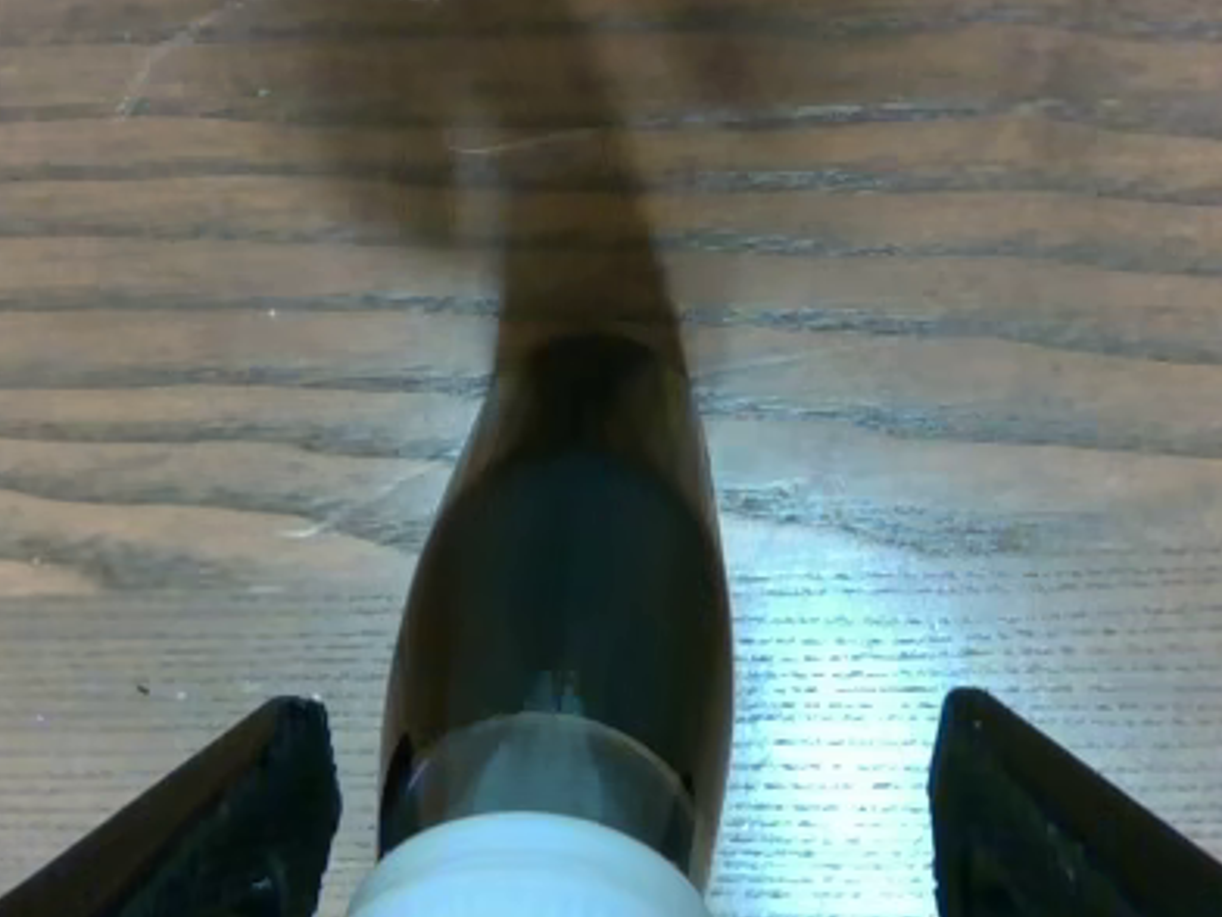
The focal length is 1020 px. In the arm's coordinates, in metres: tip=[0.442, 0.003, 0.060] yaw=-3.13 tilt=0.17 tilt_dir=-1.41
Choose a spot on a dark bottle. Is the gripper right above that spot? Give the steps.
Dark bottle: pixel (581, 528)
Where the gripper would land: (613, 464)
Offset right in the picture ≈ -0.002 m
Offset up in the picture ≈ 0.015 m, ignoring height (the point only appears below the landing spot because of the viewpoint)
Picture right, in the arm's axes = (cos(yaw), sin(yaw)) = (cos(-3.13), sin(-3.13)) = (-1.000, -0.012)
Picture up, in the arm's axes = (-sin(yaw), cos(yaw)) = (0.012, -1.000)
Move = offset right * picture right + offset up * picture up = -0.002 * (-1.000, -0.012) + 0.015 * (0.012, -1.000) = (0.002, -0.015) m
Goal = tip + move = (0.442, 0.003) + (0.002, -0.015) = (0.444, -0.012) m
Distance to move = sqrt(0.002^2 + (-0.015)^2) = 0.015 m
Lined up (within 0.02 m)? 0.015 < 0.02, so yes
